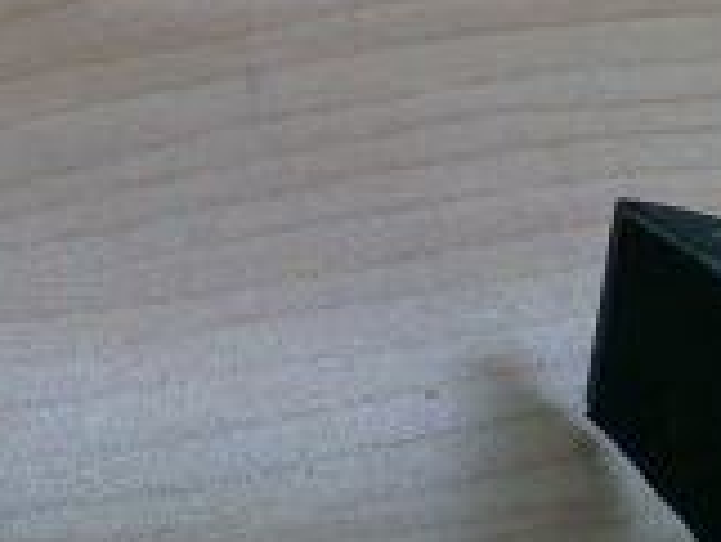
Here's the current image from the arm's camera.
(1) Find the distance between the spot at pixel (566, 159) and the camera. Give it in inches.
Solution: 5.2 inches
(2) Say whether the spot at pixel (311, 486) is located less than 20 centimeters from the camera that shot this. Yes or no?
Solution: yes
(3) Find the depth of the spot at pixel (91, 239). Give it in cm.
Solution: 11.3 centimeters
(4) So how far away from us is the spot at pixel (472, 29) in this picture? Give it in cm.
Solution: 13.9 centimeters
